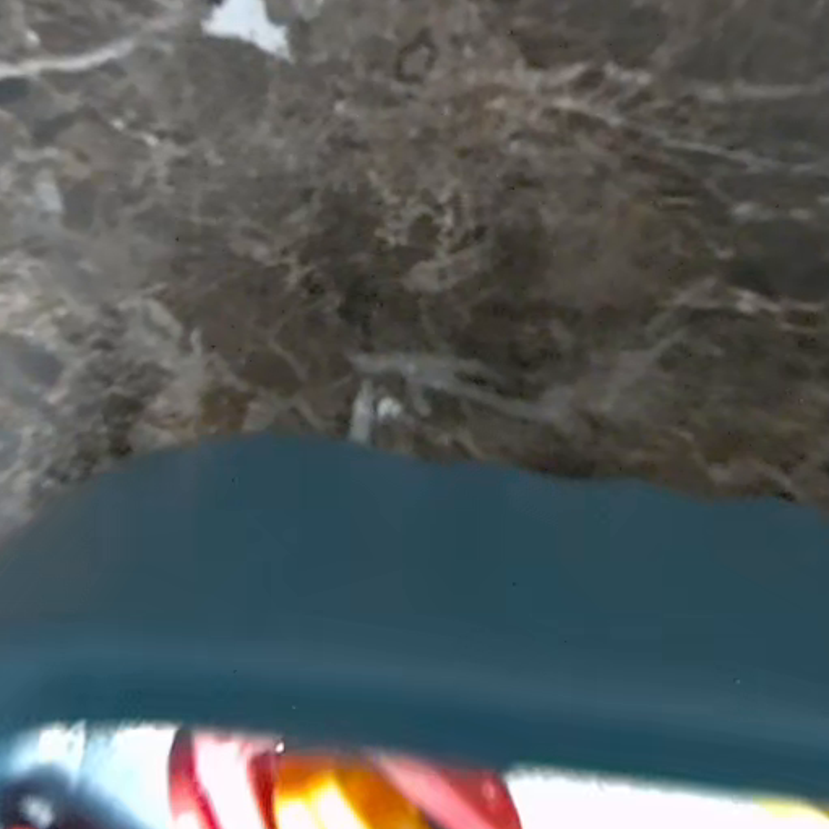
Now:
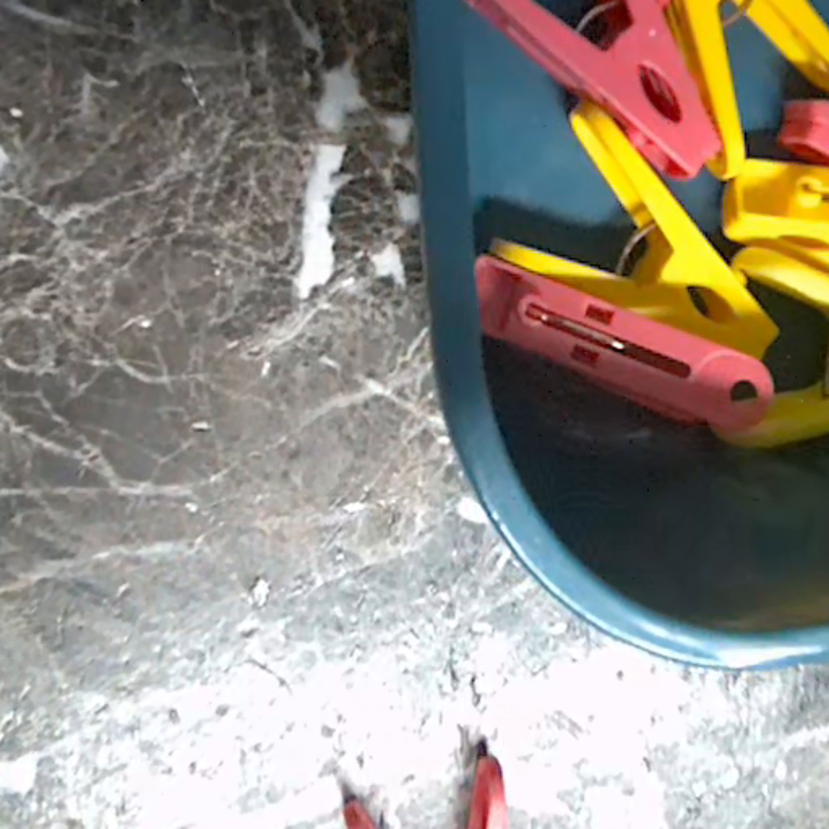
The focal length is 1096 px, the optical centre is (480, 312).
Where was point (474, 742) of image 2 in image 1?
out of view
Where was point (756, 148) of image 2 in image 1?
out of view
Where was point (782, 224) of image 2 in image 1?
out of view
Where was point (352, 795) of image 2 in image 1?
out of view
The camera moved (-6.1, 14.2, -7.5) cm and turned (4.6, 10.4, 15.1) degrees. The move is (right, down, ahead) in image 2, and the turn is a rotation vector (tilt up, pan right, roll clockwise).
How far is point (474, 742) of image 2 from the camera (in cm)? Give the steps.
In image 1: out of view, so can't triangulate
Depth: about 21.8 cm
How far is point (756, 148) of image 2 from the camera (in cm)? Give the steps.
In image 1: out of view, so can't triangulate
Depth: about 21.2 cm
